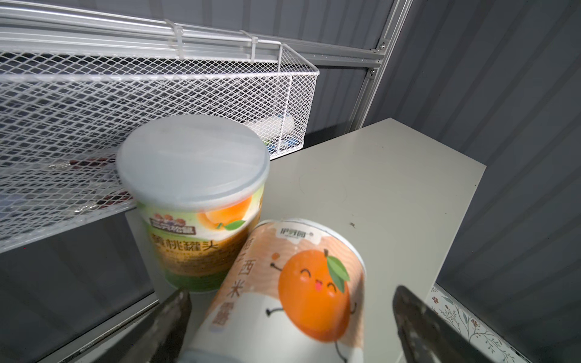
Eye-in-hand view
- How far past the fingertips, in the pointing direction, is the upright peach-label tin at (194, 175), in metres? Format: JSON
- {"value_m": 0.025}
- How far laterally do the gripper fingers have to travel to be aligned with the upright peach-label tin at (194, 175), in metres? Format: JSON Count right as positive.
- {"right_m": -0.044}
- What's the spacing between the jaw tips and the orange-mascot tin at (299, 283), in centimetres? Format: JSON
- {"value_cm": 1.9}
